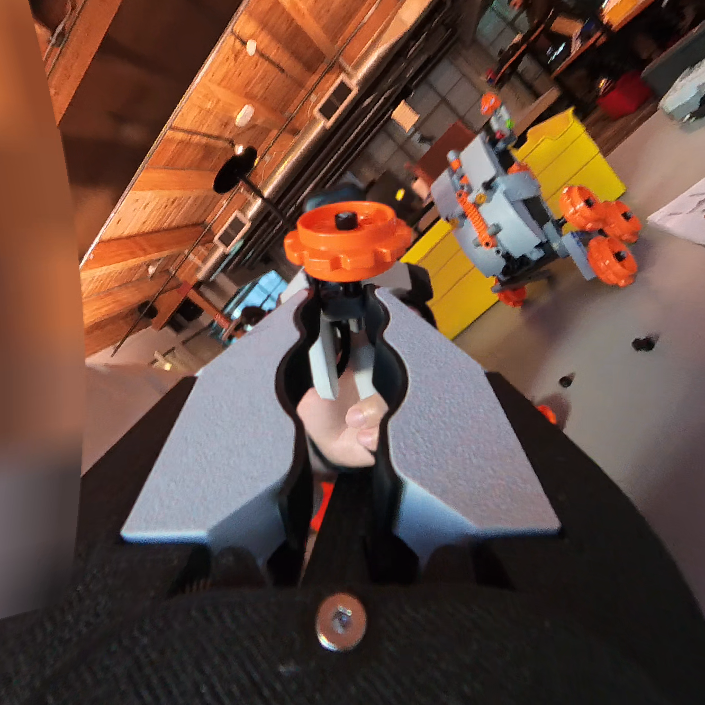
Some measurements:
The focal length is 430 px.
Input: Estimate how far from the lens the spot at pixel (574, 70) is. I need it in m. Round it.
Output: Approximately 4.03 m.
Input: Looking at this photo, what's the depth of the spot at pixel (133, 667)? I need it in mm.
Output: The depth is 49 mm.
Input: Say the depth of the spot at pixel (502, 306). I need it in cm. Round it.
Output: 48 cm, roughly.
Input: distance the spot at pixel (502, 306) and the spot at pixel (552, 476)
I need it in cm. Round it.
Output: About 43 cm.
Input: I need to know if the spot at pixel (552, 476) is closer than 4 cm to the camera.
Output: no
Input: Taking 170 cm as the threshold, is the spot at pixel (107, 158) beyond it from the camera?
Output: yes
